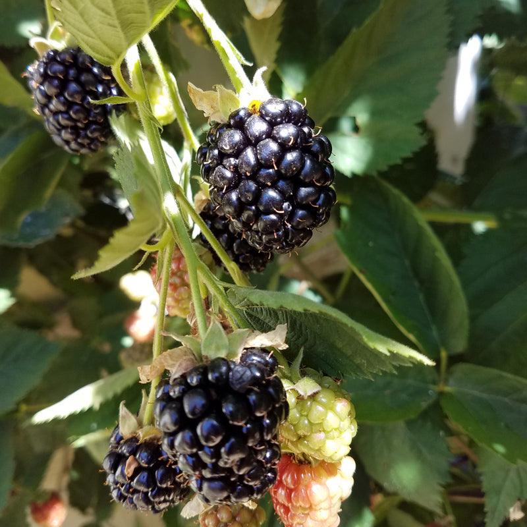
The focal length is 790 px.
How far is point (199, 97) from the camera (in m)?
0.141
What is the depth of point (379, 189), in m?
0.198
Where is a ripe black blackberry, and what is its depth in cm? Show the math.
Pixel: (269, 173)
Edge pixels: (248, 109), (294, 246)
Apparent size = sqrt((294 - 248)^2 + (246 - 109)^2) = 145 px
True size ≈ 2.4 cm
Depth = focal length * true size / apparent size = 790 * 2.4 / 145 = 13.1 cm
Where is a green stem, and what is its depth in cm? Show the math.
Pixel: (168, 194)
Edge pixels: (131, 48), (204, 332)
Apparent size = sqrt((204 - 131)^2 + (332 - 48)^2) = 293 px
True size ≈ 5.0 cm
Depth = focal length * true size / apparent size = 790 * 5.0 / 293 = 13.5 cm
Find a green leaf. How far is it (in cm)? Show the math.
Pixel: (323, 333)
Edge pixels: (228, 294), (432, 363)
Apparent size = sqrt((432 - 228)^2 + (363 - 294)^2) = 215 px
True size ≈ 3.6 cm
Depth = focal length * true size / apparent size = 790 * 3.6 / 215 = 13.2 cm
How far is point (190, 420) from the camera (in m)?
0.122
